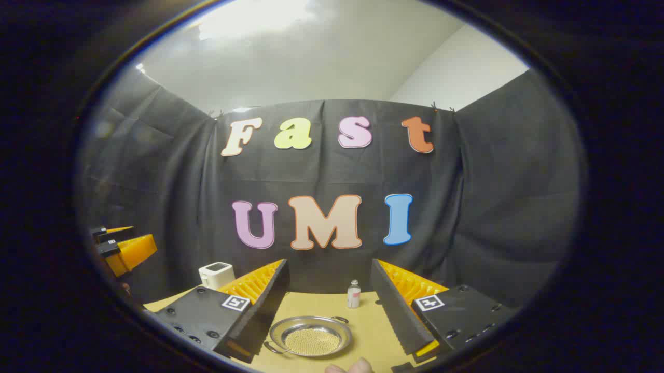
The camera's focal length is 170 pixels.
When you look at this photo, can you tell me which of the two, the spot at pixel (418, 136) or the white appliance near (217, 274), is positioned farther away from the camera that took it? Return JSON.

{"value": "spot at pixel (418, 136)"}

how far away is the small bottle near (354, 293) from the camera in this shot
I need it in millimetres. Return JSON.

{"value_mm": 610}

What's the range from the camera to the spot at pixel (325, 107)? I need it in millimetres. Return JSON.

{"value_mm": 963}

